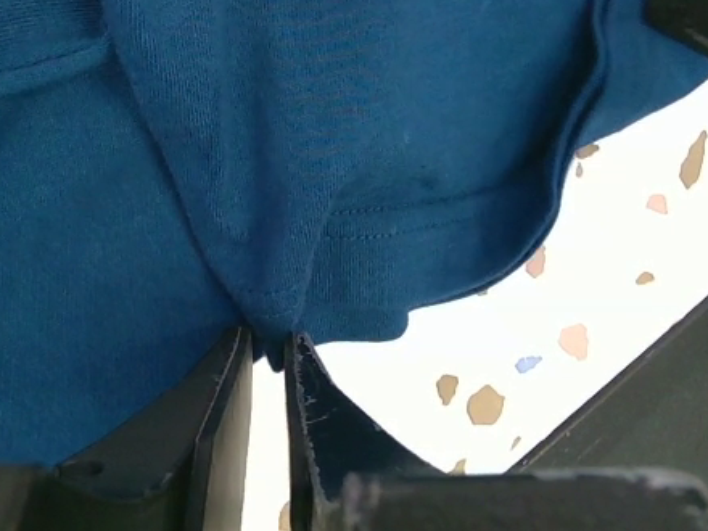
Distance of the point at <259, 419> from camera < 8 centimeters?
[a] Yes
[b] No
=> b
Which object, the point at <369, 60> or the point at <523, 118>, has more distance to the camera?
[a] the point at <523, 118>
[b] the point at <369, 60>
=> a
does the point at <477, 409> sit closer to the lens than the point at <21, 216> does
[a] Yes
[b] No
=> b
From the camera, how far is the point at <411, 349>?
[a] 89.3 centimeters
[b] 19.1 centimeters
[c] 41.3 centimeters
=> b
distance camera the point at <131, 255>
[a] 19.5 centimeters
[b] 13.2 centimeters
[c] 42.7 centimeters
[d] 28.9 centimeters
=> b
